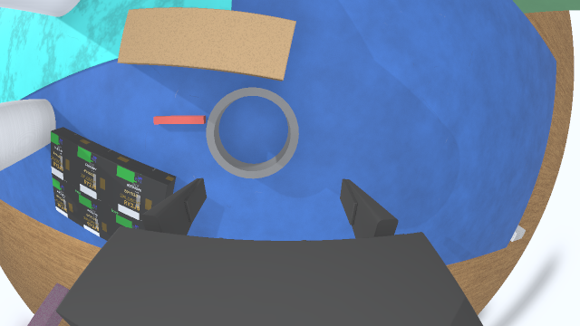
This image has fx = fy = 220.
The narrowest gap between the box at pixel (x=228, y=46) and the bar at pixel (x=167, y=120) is 4.9 cm.
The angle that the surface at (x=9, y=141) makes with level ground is 89°.
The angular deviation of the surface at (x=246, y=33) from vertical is 90°.
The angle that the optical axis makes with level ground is 70°.
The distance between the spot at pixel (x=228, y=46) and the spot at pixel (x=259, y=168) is 12.6 cm.
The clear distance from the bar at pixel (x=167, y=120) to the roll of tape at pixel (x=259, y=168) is 0.7 cm.
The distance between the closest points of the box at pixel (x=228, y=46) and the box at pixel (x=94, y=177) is 11.0 cm.
